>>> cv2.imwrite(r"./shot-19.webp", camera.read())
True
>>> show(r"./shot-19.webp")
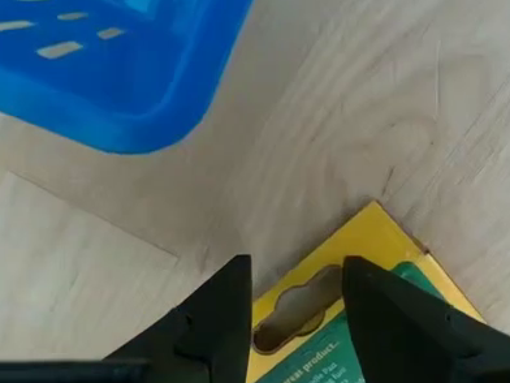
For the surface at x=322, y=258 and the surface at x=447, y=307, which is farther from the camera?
the surface at x=322, y=258
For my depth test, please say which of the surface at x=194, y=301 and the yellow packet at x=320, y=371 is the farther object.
the yellow packet at x=320, y=371
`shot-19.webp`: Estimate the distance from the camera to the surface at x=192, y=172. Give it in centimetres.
roughly 10.4 centimetres
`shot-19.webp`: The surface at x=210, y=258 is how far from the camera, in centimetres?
roughly 11.2 centimetres
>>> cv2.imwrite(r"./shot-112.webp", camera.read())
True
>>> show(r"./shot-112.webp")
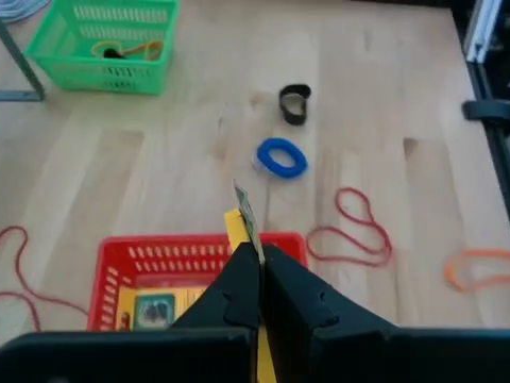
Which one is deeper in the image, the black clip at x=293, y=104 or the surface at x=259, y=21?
the surface at x=259, y=21
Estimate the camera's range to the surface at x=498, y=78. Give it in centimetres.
roughly 59.3 centimetres
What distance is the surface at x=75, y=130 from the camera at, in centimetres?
roughly 36.9 centimetres
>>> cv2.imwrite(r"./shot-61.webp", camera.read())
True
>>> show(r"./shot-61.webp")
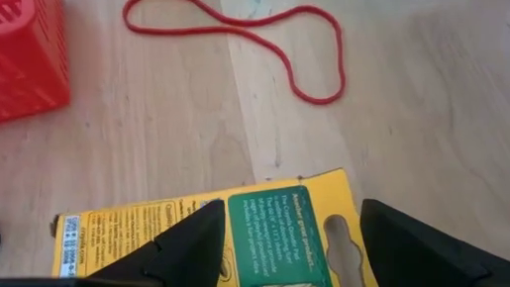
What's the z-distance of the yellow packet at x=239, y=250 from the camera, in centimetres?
roughly 12.2 centimetres
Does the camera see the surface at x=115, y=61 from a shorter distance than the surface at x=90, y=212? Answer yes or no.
no
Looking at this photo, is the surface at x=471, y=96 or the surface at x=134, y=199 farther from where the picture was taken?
the surface at x=471, y=96
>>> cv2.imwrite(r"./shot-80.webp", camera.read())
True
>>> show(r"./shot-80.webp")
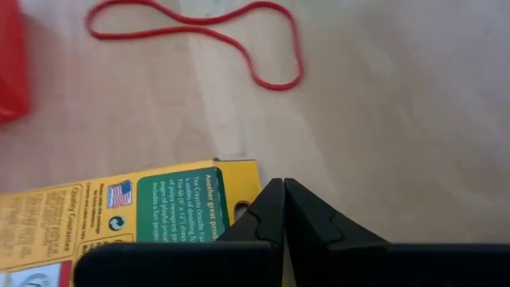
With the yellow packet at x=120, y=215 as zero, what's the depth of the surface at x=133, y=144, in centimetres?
roughly 2.2 centimetres
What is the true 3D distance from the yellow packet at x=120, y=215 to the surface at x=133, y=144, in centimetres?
roughly 3.6 centimetres
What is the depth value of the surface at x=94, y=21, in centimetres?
roughly 16.4 centimetres
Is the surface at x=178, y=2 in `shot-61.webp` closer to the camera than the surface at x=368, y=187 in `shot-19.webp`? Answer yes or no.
no
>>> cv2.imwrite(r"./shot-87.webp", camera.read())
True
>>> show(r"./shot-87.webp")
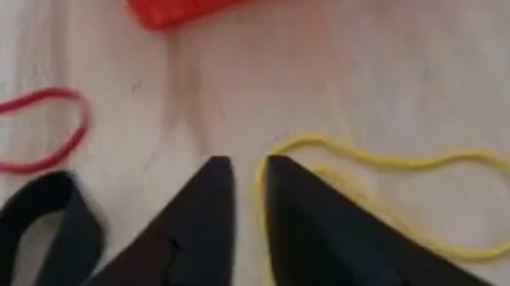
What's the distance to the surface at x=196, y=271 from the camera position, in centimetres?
roughly 6.3 centimetres
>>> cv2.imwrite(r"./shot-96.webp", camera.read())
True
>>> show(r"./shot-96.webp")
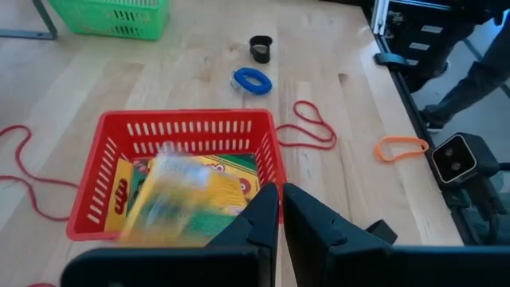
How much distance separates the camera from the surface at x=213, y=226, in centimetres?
roughly 19.1 centimetres
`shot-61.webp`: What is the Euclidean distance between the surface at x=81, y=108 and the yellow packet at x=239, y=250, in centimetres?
roughly 11.2 centimetres
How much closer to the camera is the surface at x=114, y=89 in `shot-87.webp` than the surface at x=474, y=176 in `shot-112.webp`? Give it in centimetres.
17.2 centimetres
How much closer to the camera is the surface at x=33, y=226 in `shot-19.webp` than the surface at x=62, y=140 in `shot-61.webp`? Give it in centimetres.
5.3 centimetres
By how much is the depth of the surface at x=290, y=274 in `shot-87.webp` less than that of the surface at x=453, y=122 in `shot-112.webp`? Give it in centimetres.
31.9 centimetres
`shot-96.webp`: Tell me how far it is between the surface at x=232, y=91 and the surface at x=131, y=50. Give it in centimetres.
roughly 16.4 centimetres
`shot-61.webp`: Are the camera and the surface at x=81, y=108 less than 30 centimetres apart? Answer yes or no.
yes
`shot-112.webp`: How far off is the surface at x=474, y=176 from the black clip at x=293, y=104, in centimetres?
roughly 20.2 centimetres
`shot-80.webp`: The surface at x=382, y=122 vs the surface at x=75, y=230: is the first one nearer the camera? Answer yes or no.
no
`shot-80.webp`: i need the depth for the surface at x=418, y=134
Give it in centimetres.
roughly 12.5 centimetres
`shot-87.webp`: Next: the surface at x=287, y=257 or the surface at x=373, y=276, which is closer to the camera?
the surface at x=373, y=276
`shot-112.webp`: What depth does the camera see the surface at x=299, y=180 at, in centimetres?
roughly 35.4 centimetres
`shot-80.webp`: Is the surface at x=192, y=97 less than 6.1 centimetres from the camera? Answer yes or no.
no
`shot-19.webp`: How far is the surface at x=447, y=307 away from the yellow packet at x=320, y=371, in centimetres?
roughly 5.3 centimetres
